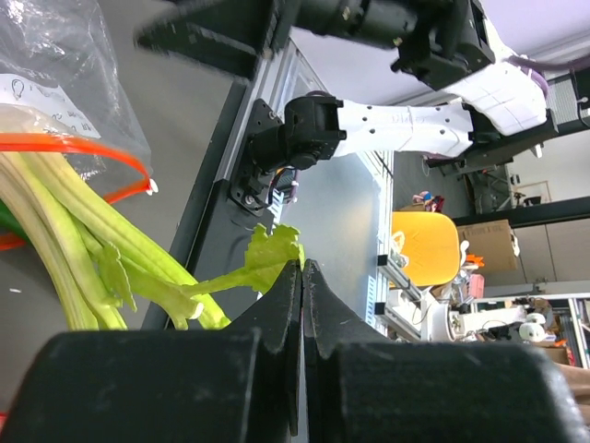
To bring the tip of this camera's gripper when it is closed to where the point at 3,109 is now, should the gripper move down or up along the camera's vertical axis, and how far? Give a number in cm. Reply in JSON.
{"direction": "up", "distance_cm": 9.0}

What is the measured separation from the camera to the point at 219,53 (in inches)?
9.60

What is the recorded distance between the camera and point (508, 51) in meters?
0.37

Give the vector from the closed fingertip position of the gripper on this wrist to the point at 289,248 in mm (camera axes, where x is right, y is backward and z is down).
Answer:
(-5, -5, -8)

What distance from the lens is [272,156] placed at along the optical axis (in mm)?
527

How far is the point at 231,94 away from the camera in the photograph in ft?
1.82

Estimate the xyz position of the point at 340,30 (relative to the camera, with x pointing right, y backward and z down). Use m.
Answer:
(0.032, -0.279, -0.149)

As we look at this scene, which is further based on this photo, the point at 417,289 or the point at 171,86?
the point at 417,289

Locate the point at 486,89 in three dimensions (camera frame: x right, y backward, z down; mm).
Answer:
(199, -380, -141)

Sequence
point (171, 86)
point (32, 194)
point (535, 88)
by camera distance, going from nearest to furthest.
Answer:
point (32, 194) → point (535, 88) → point (171, 86)

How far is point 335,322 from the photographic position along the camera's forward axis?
0.08m

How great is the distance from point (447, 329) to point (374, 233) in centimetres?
34.1

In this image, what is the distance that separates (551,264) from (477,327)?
3.82m

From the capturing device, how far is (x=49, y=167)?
242 millimetres

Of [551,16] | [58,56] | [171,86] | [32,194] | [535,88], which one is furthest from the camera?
[551,16]

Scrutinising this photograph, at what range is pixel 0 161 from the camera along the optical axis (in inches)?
9.19

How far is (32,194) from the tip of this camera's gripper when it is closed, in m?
0.21

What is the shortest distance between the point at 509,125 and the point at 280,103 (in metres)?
0.38

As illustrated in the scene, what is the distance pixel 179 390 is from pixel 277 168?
0.52 metres

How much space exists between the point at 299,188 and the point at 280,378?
0.62 meters

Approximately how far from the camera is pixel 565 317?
121.53 inches

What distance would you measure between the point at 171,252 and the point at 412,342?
1.380ft

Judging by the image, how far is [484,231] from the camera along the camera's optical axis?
398.5cm

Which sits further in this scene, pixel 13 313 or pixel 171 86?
pixel 171 86

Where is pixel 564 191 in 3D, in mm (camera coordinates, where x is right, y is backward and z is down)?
(3296, -4431, -380)

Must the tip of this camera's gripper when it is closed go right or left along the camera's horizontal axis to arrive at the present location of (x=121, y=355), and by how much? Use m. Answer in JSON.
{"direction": "left", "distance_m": 0.017}
